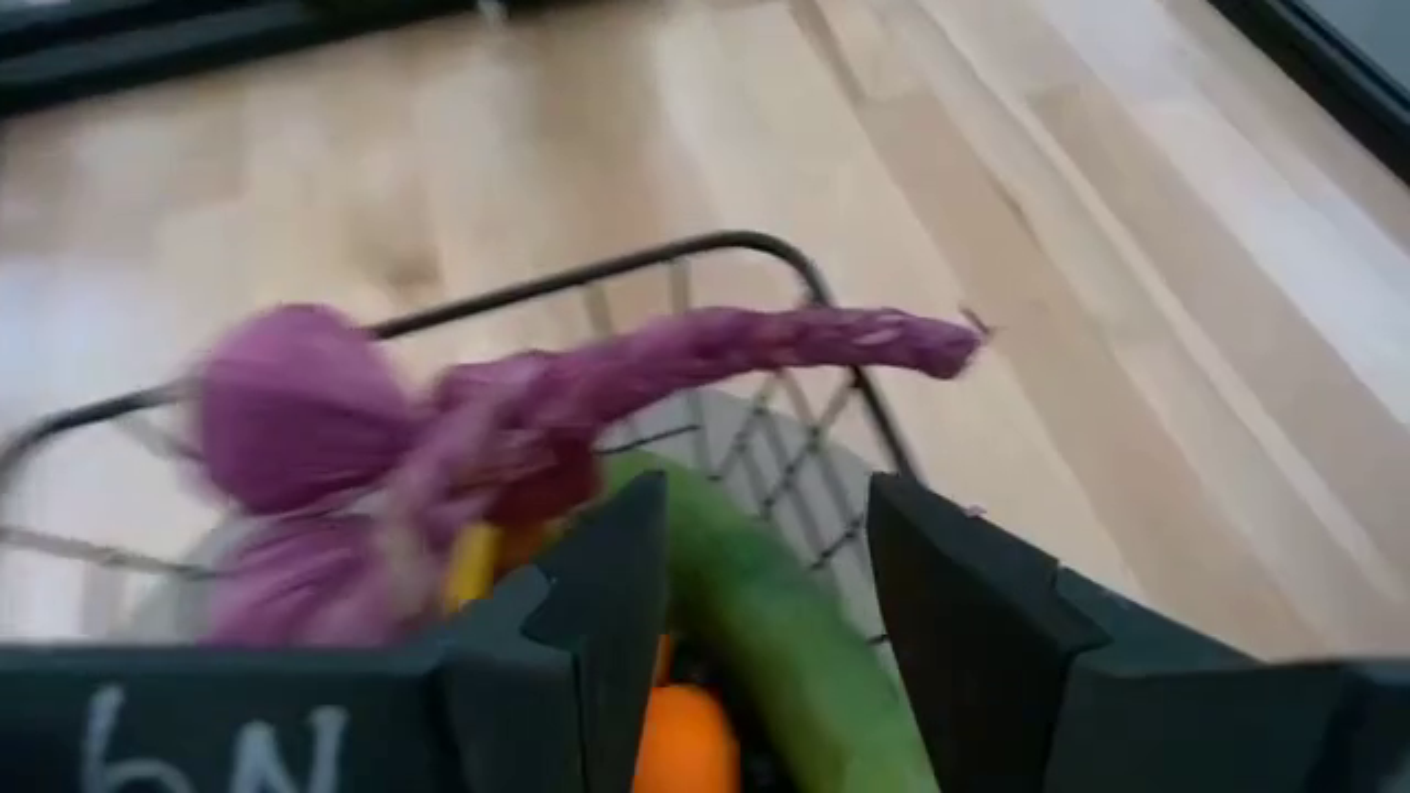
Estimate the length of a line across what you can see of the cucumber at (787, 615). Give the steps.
True span: about 3.8 cm
Edge pixels: (723, 668), (825, 584)
Apparent span = sqrt((825 - 723)^2 + (668 - 584)^2) = 132 px
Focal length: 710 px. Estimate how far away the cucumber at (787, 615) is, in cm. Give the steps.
Distance = focal length * true span / apparent span = 710 * 3.8 / 132 = 20.4 cm
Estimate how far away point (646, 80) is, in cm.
44.2
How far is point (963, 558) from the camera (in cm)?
7.8
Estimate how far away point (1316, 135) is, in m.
0.40
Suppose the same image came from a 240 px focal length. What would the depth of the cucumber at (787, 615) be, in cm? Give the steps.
Distance = focal length * true span / apparent span = 240 * 3.8 / 132 = 6.9 cm
